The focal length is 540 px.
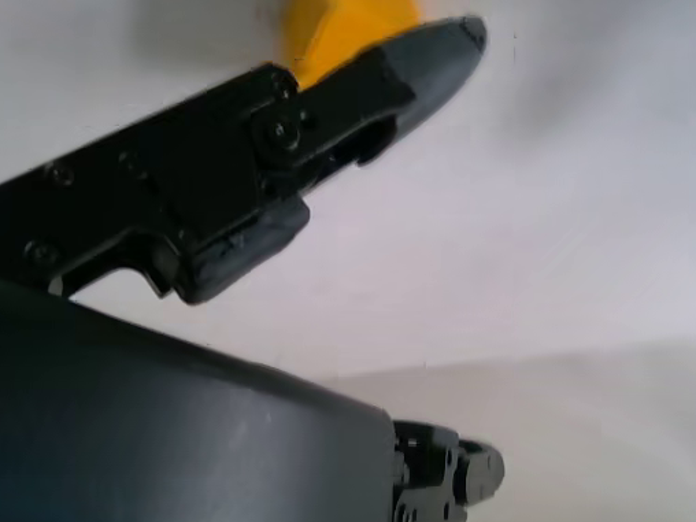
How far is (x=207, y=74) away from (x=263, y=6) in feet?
0.150

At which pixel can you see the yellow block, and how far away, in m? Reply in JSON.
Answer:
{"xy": [347, 4], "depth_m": 0.211}

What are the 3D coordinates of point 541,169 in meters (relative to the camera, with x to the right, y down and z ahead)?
(0.127, -0.060, 0.355)

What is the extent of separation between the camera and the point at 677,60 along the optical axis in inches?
11.42

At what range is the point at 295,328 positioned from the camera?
508 mm

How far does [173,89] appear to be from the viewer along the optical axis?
0.272 meters

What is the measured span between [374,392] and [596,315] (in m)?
0.263

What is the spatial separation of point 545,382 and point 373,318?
0.970 feet

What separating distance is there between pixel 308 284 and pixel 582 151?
0.226 m

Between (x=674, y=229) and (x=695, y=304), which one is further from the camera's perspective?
(x=695, y=304)

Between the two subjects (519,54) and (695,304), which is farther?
(695,304)

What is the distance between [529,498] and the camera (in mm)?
616

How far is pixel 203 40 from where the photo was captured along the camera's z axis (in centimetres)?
25.1

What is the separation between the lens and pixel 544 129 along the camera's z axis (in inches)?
12.75

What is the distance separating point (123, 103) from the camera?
0.276m

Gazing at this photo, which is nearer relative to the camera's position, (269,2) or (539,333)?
(269,2)

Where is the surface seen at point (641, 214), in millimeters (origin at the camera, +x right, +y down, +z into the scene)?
(225, -36, 410)

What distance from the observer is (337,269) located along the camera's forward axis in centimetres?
42.8
